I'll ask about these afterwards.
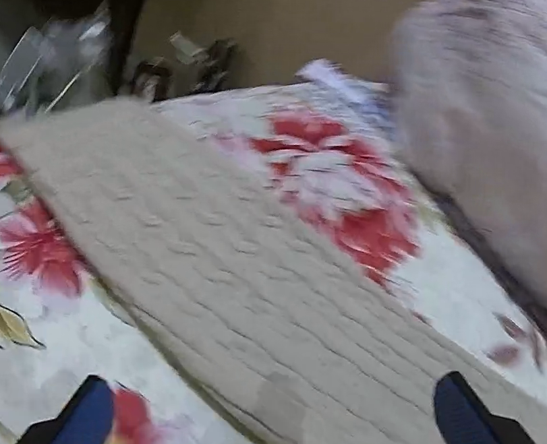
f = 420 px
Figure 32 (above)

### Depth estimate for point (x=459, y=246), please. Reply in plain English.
Point (x=459, y=246) sits about 10.3 inches away.

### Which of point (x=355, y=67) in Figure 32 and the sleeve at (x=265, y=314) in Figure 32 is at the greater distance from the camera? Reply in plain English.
Point (x=355, y=67) in Figure 32 lies farther out.

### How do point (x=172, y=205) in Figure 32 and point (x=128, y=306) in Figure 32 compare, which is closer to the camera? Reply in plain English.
Point (x=128, y=306) in Figure 32 is closest.

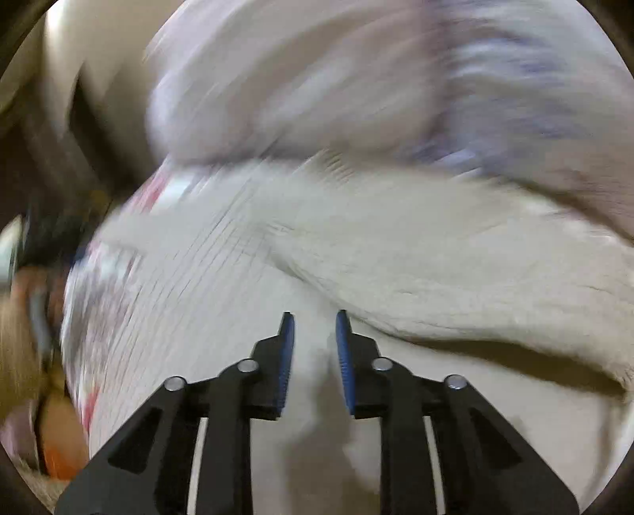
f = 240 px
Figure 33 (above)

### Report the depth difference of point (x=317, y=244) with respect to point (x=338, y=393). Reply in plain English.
3.2 inches.

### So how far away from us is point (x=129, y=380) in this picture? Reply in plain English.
Point (x=129, y=380) sits about 6.3 inches away.

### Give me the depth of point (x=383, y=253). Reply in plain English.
7.5 inches, roughly.

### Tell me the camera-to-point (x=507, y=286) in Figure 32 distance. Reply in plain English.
I'd estimate 10.3 inches.

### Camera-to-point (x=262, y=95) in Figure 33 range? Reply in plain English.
It's about 8.7 inches away.

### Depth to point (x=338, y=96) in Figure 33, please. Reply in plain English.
The depth is 7.9 inches.

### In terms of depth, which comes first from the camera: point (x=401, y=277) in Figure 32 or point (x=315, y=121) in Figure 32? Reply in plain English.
That's point (x=401, y=277) in Figure 32.

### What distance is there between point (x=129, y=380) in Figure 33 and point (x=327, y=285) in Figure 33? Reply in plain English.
It comes to 8.4 inches.

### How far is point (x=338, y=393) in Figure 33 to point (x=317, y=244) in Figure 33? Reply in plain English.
Around 4.9 inches.

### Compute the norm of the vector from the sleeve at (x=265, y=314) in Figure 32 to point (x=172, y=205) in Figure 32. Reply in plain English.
~2.5 inches

